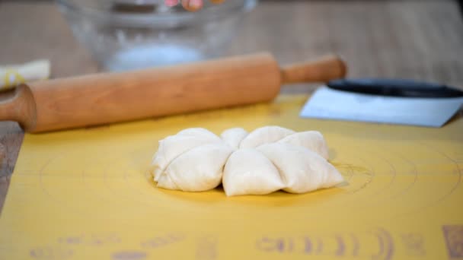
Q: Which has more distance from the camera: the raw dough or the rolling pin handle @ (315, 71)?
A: The rolling pin handle.
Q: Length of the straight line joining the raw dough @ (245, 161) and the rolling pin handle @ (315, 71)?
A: 25.4cm.
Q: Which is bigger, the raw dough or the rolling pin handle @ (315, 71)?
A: The raw dough.
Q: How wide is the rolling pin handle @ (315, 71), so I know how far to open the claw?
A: 2.3cm.
